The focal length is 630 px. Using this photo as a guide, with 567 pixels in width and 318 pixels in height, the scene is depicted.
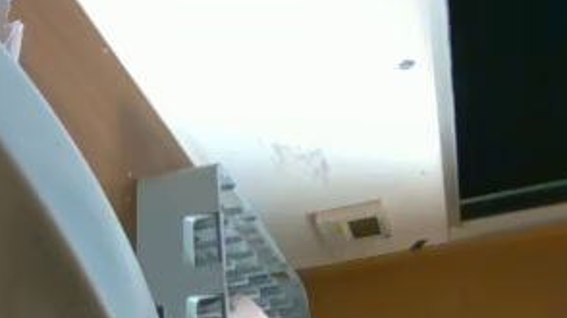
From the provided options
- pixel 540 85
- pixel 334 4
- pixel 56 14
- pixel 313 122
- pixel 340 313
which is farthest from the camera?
pixel 340 313

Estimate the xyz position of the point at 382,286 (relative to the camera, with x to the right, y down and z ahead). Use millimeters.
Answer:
(196, 259, 1297)

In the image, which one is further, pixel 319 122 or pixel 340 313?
pixel 340 313

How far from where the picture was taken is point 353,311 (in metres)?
1.28

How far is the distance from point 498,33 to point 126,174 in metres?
0.58

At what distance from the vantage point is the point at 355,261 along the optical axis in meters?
1.34

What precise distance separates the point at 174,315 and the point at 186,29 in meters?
0.34

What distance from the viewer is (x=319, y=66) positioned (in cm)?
84.0

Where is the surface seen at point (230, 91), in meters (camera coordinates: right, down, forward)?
(-0.074, -0.090, 0.857)

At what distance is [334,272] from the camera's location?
1.34 m

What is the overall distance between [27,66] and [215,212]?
0.850ft

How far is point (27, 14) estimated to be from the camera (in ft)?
1.88

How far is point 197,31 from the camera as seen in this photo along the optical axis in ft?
2.49

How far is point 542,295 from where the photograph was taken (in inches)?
48.43

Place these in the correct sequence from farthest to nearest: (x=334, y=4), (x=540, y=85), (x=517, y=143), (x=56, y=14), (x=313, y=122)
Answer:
(x=517, y=143) → (x=540, y=85) → (x=313, y=122) → (x=334, y=4) → (x=56, y=14)

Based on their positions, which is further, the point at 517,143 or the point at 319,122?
the point at 517,143

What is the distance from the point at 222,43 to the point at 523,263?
80.1 cm

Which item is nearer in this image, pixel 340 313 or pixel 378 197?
pixel 378 197

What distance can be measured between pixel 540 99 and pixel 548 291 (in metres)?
0.37

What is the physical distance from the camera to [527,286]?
1.25m

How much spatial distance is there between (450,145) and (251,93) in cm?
35.8

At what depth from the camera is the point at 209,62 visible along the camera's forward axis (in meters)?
0.81

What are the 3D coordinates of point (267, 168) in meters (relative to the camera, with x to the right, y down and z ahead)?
(-0.029, 0.017, 1.020)
